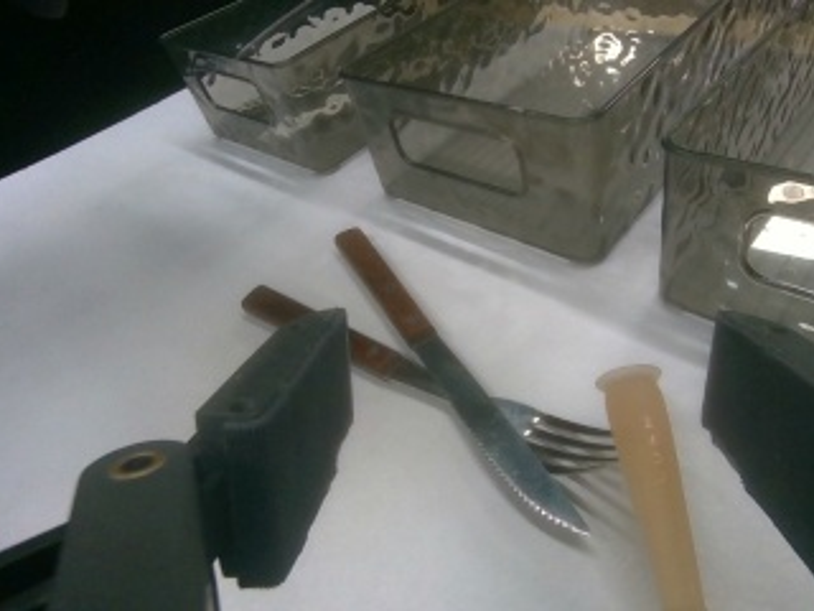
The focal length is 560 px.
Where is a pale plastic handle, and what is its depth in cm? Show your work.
Position in the image: (642, 426)
Edges: (630, 494), (680, 485)
Size in pixels = √((680 - 630)² + (494 - 485)²) = 51 px
Real size ≈ 1.4 cm
Distance = focal length · real size / size in pixels = 560 · 1.4 / 51 = 15.4 cm
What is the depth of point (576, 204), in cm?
24.3
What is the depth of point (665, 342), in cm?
22.6
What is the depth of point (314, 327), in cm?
8.9
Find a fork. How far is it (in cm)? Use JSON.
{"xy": [573, 446], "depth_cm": 19.7}
